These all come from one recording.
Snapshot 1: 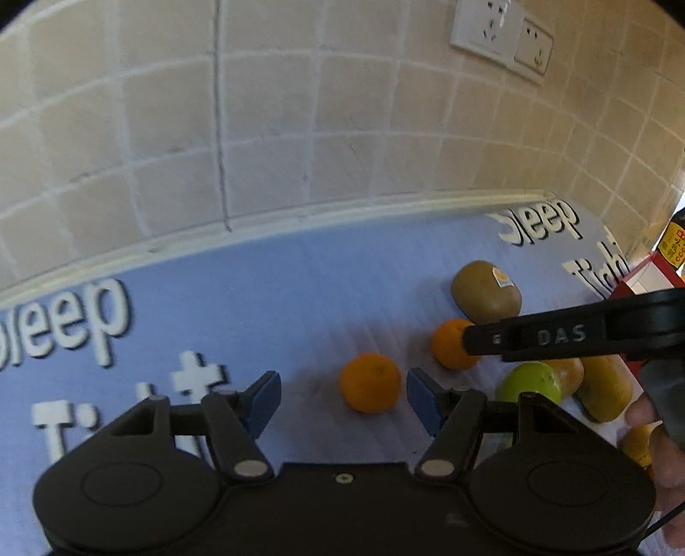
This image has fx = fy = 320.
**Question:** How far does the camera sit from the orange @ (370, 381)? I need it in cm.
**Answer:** 19.4 centimetres

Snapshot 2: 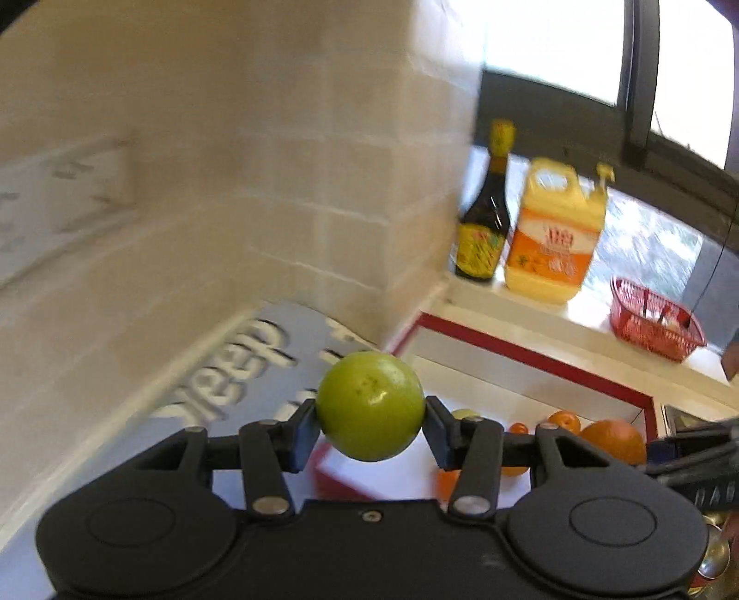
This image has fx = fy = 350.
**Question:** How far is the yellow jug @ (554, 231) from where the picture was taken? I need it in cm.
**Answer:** 47.0 centimetres

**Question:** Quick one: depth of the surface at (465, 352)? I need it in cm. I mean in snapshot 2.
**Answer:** 39.6 centimetres

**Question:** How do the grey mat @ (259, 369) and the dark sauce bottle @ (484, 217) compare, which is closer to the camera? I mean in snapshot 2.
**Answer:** The grey mat

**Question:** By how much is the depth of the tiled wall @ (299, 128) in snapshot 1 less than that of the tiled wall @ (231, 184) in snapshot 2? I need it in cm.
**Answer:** 10.3 centimetres

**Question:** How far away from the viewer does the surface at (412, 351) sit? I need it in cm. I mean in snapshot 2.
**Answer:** 41.5 centimetres

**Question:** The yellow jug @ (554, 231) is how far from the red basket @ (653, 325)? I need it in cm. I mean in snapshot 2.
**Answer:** 23.2 centimetres

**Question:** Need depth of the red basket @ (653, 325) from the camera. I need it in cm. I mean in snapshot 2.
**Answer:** 41.2 centimetres

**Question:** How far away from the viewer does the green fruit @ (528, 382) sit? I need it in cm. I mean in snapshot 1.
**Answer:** 18.8 centimetres

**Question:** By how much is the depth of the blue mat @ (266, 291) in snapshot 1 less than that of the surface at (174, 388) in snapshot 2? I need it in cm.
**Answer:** 7.7 centimetres

